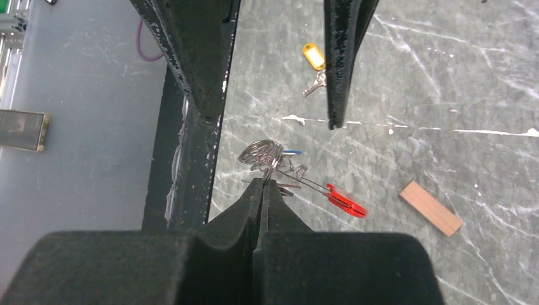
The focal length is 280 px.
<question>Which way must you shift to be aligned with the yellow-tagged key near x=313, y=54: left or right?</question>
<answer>Right.</answer>
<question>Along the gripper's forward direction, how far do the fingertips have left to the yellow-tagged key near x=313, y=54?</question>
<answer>11.7 inches.</answer>
